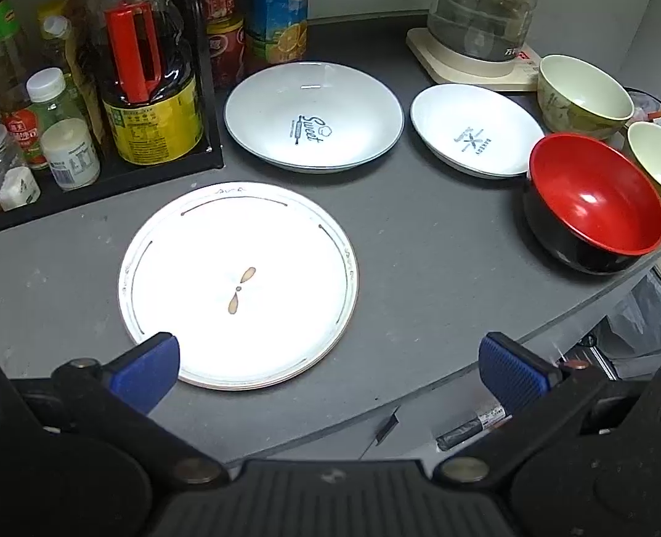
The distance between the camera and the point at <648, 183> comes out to 40.1 centimeters.
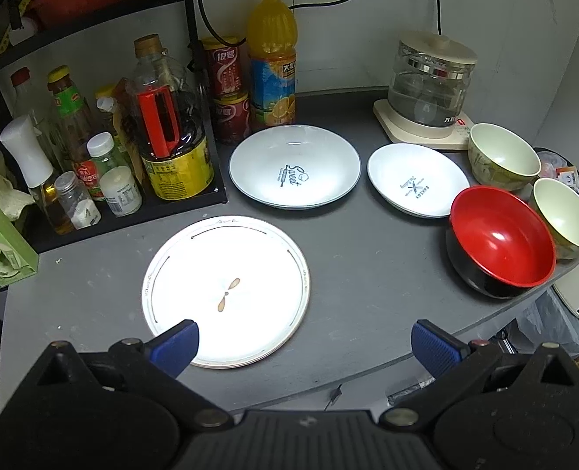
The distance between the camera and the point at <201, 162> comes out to 42.9 centimeters.
